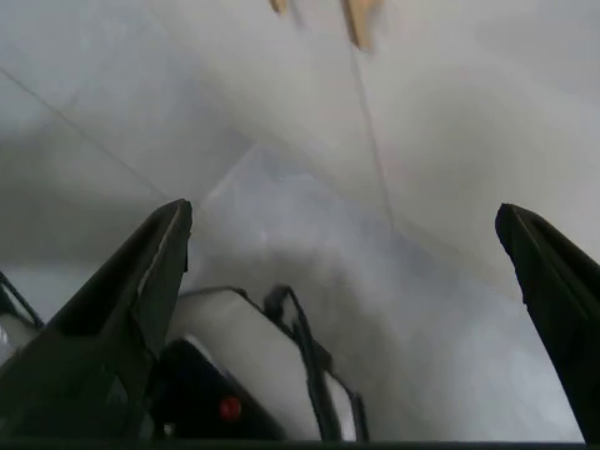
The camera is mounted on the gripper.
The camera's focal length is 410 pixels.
need distance the spot at pixel [299, 290] to the spot at pixel [446, 173]
Answer in centimetres.
=> approximately 48.7 centimeters
The spot at pixel [158, 175] from the spot at pixel [168, 56], distance (centimetres)?
=> approximately 24.0 centimeters
Estimate how far from the lens the spot at pixel [158, 175] is. Answer in centimetres.
=> approximately 85.4 centimeters
Quick one: the spot at pixel [460, 376] nearer the lens than the spot at pixel [419, 28]?
=> no
For this image, is the spot at pixel [446, 173] less than 20 centimeters away from the camera?
=> no
